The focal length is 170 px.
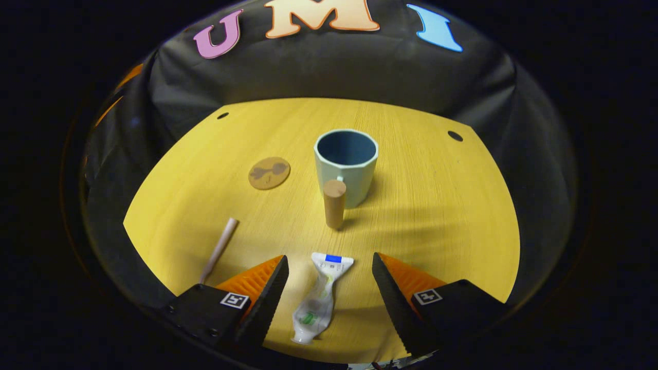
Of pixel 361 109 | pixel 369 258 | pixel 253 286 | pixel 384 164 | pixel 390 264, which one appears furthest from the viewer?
pixel 361 109

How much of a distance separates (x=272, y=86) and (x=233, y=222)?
59.1 centimetres

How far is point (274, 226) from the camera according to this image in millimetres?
243

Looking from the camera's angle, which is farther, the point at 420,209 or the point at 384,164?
the point at 384,164

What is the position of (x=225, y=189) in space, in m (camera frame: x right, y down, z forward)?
(-0.211, 0.002, 0.287)

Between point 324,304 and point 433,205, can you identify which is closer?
point 324,304

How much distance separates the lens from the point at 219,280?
178 mm

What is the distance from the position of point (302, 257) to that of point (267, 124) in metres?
0.421

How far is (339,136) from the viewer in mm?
226

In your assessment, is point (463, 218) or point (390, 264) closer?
point (390, 264)

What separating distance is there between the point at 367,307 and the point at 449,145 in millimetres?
473

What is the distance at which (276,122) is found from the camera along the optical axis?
0.439 m

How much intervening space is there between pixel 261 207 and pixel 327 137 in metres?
0.169

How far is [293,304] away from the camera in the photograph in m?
0.167

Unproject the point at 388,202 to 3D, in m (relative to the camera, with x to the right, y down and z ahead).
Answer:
(0.099, 0.025, 0.265)

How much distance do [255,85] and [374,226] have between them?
0.704 meters

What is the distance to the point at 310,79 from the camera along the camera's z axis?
1.529 feet

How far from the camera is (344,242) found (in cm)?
22.7

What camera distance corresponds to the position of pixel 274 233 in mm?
236

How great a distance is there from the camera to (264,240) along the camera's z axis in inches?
8.98

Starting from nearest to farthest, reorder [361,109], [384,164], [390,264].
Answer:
[390,264] < [384,164] < [361,109]

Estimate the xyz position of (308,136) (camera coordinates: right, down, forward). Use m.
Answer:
(-0.053, -0.144, 0.380)

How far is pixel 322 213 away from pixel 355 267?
0.108 metres
